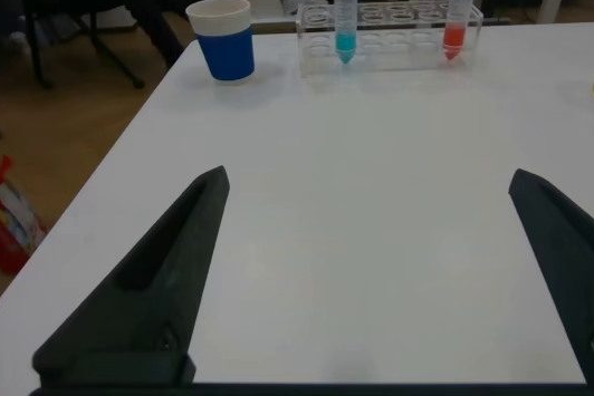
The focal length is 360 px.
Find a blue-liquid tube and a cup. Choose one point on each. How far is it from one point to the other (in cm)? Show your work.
Blue-liquid tube: at (345, 40), depth ~ 47.8 cm
Cup: at (219, 16), depth ~ 41.8 cm
Offset in the image plane ~ 14.8 cm
Depth offset = 47.8 - 41.8 = 6.0 cm
Straight-line distance = sqrt(offset in the image plane**2 + depth offset**2) = sqrt(14.8**2 + 6.0**2) = 16.0 cm
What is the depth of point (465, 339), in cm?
23.3
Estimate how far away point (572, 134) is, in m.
0.392
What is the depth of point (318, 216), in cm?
31.3
